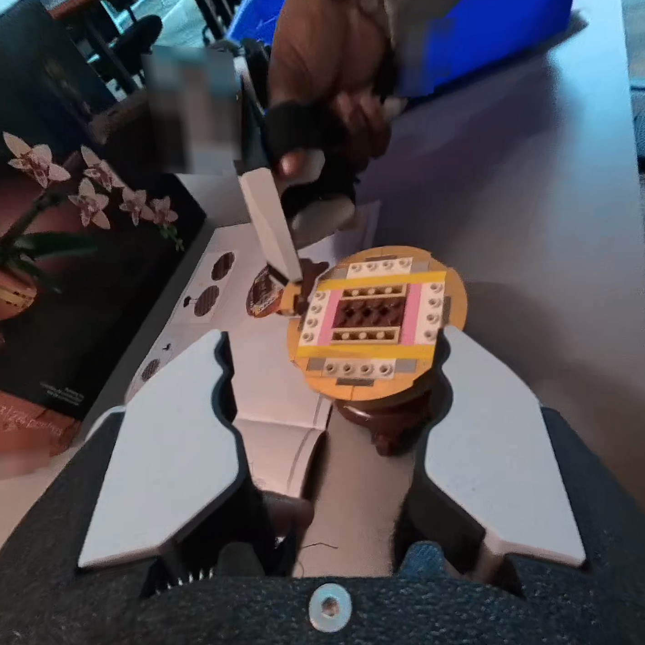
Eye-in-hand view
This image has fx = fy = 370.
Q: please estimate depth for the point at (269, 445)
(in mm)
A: 213
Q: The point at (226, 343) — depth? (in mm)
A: 119
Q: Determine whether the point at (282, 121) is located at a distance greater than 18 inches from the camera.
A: no
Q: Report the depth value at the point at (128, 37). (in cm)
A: 236.6
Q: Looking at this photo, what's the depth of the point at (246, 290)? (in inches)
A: 12.4
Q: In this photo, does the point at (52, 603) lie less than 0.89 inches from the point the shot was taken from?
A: no
